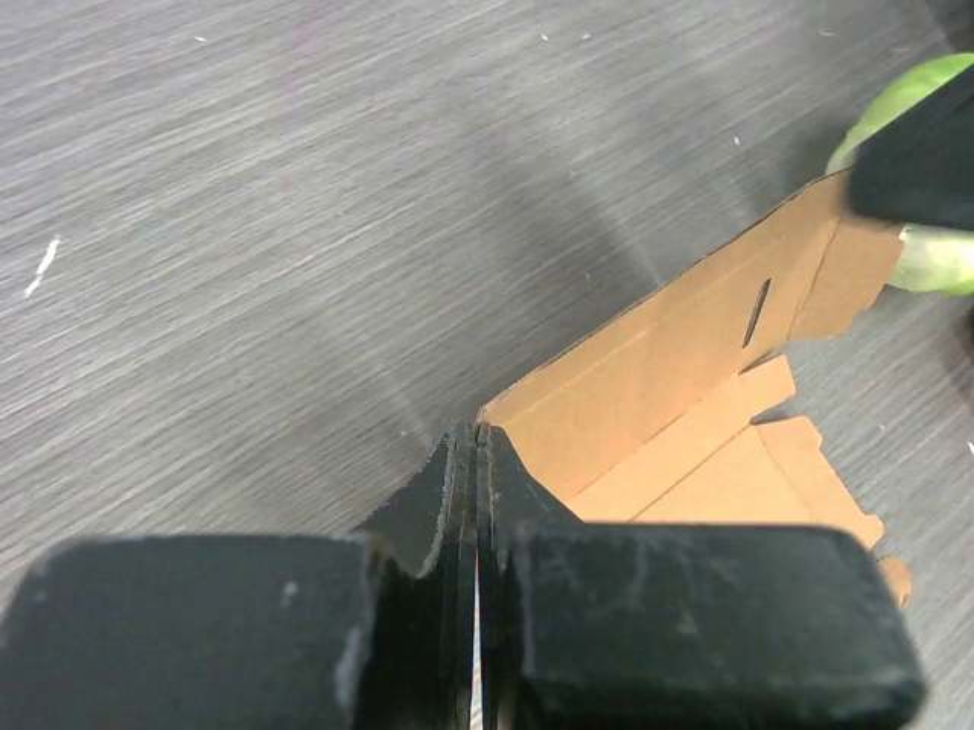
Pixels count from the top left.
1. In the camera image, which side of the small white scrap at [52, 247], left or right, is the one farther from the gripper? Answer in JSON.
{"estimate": "left"}
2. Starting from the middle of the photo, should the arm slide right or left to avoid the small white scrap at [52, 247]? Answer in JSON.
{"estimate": "right"}
